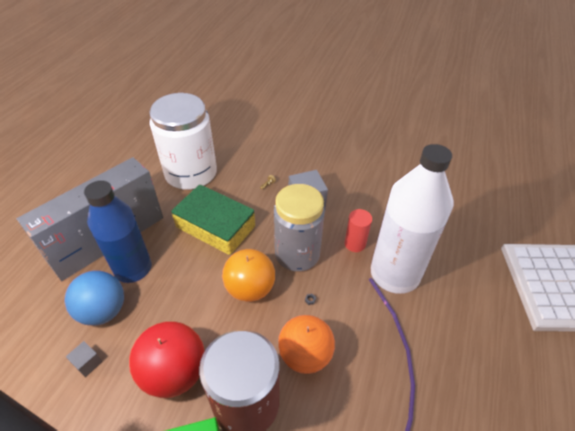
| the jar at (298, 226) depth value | 531 mm. |
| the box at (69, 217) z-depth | 541 mm. |
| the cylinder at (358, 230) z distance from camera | 592 mm. |
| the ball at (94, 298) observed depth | 506 mm. |
